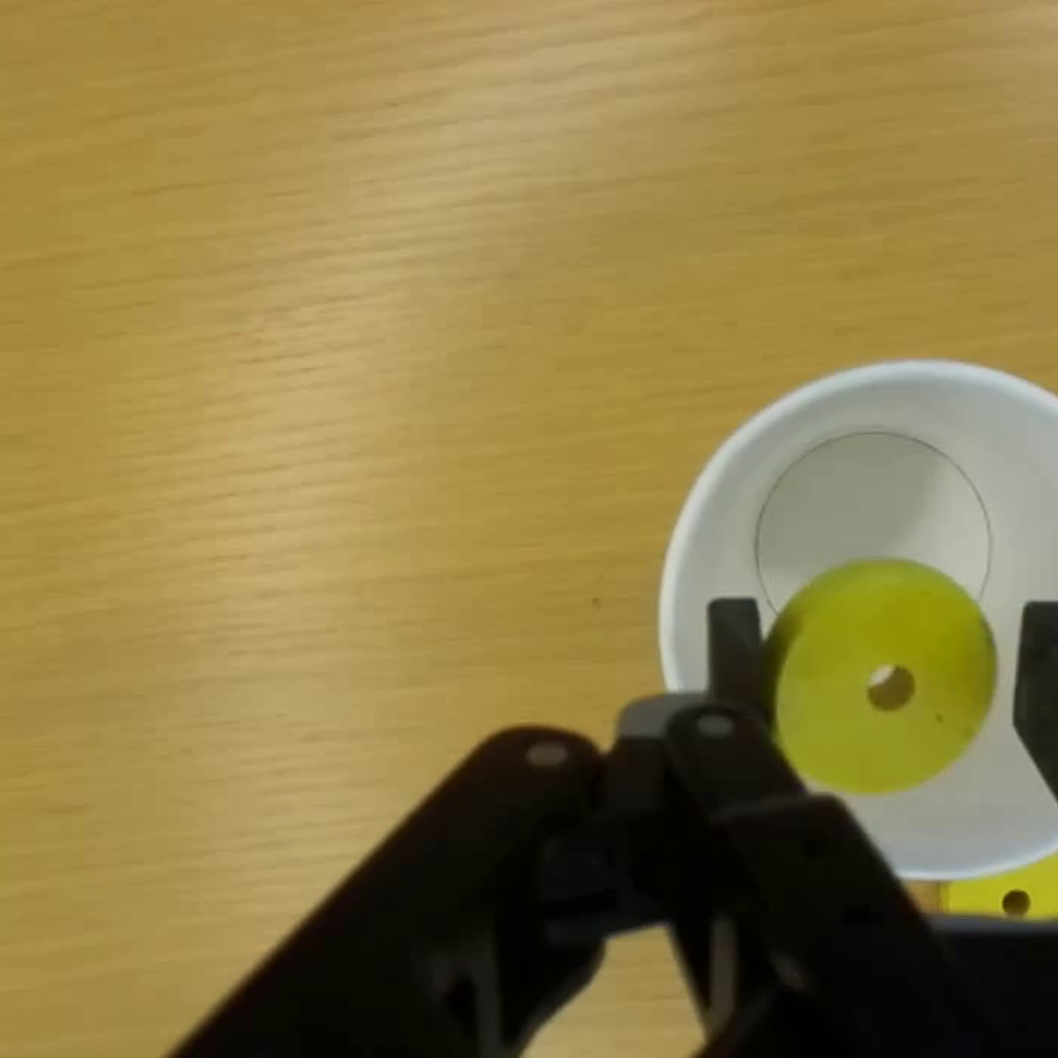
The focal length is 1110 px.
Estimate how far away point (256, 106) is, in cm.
29.9
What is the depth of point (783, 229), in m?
0.289
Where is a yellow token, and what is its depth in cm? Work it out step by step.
Pixel: (869, 749)
Edge pixels: (878, 794), (886, 559)
Size in the image = √((886 − 878)² + (794 − 559)²) = 235 px
Physical size ≈ 3.9 cm
Distance = focal length × physical size ÷ size in the image = 1110 × 3.9 ÷ 235 = 18.4 cm
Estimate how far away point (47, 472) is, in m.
0.315
